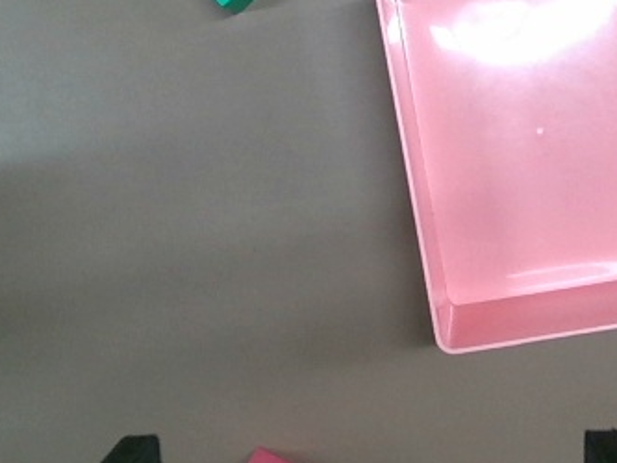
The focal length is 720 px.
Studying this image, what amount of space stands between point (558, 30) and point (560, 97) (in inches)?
2.37

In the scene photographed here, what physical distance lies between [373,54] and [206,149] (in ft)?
0.596

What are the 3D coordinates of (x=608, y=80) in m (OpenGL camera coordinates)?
(0.271, 0.137, -0.611)

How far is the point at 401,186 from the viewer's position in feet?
2.195

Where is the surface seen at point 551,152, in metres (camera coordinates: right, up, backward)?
(0.223, 0.072, -0.635)

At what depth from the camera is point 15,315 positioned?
76.8 centimetres

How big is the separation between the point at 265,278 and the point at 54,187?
0.222 meters

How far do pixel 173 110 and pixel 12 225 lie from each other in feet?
0.654

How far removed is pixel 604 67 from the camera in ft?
2.000

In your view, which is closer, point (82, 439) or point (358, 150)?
point (358, 150)

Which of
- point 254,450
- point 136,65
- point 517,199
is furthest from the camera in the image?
point 254,450

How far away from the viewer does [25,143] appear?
73.0 cm

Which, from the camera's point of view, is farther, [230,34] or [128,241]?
[128,241]

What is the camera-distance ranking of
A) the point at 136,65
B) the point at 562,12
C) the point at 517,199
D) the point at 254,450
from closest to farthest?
the point at 562,12
the point at 517,199
the point at 136,65
the point at 254,450

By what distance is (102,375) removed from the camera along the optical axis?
2.505 ft

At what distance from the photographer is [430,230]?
0.647 meters

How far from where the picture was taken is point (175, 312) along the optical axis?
2.416 ft

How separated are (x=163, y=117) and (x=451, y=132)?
271mm

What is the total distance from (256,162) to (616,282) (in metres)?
0.357

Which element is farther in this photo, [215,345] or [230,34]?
[215,345]

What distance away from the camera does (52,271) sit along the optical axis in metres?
0.751

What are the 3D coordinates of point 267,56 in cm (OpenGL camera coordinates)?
(-3.7, 16.3, -66.9)

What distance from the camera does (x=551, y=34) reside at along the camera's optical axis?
613 millimetres
